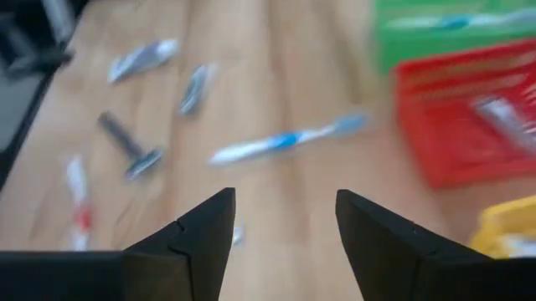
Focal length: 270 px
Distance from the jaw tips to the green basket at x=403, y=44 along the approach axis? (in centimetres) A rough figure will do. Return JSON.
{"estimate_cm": 21}
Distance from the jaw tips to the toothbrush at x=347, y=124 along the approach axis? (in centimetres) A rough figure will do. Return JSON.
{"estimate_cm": 17}
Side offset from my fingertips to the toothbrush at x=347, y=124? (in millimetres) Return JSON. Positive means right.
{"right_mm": 72}
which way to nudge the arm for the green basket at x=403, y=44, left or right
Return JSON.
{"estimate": "right"}
